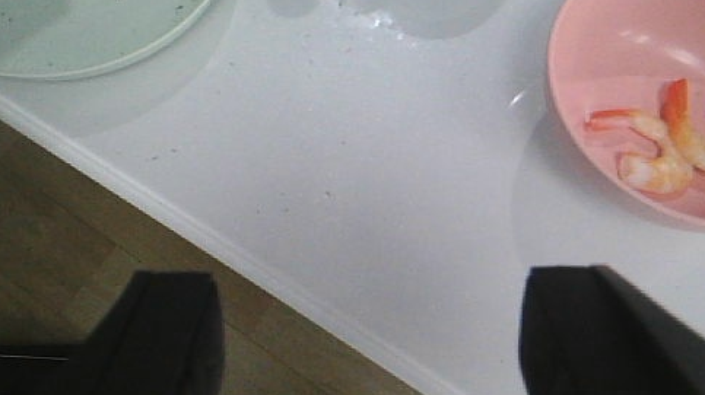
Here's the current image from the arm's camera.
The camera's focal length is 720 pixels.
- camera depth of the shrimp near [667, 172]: 334 millimetres.
